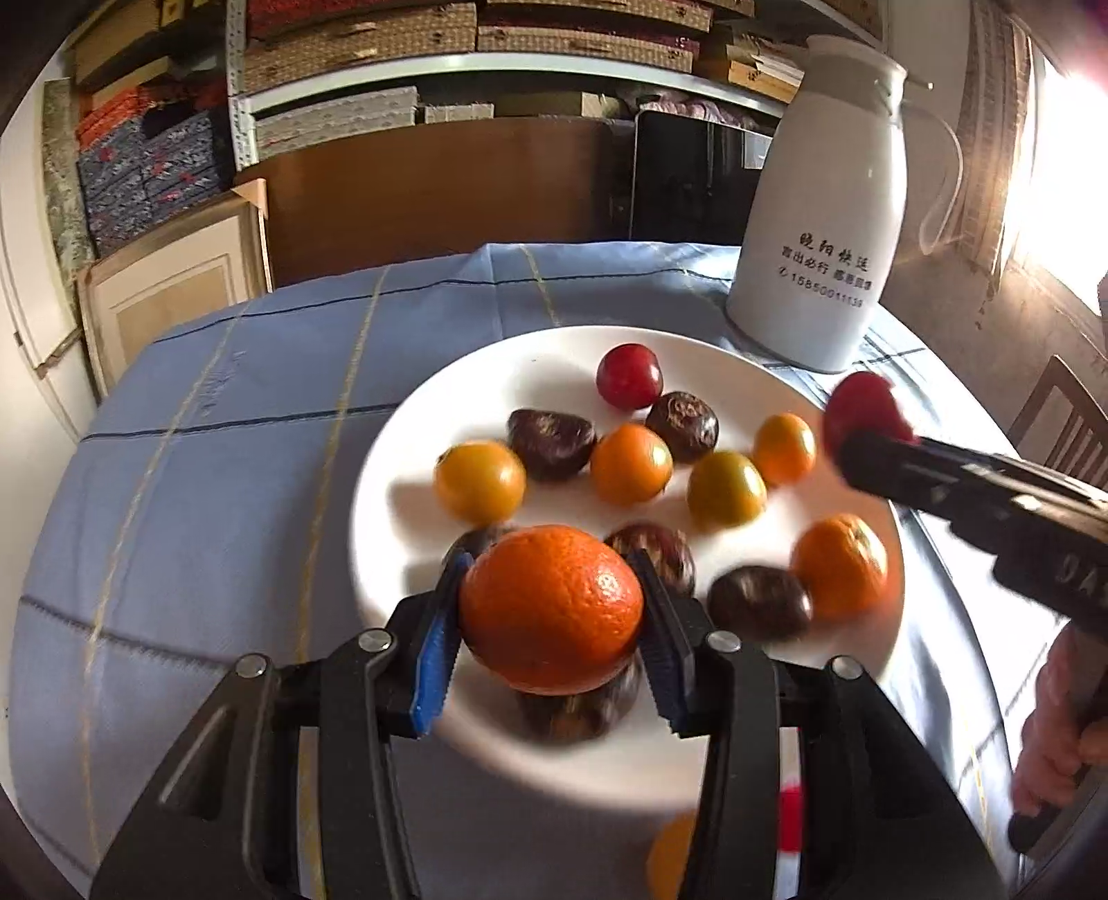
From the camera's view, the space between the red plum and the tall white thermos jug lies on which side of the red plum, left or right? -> Right.
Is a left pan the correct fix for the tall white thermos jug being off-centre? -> No.
